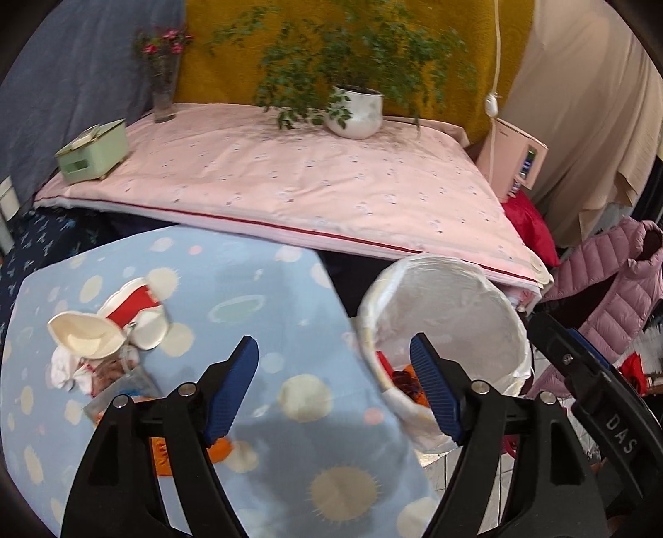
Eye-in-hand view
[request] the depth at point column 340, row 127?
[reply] 58.9 cm
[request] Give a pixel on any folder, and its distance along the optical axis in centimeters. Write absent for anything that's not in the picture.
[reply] absent
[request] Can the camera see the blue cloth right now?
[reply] Yep
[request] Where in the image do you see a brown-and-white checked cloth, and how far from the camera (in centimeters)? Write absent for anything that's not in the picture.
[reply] absent
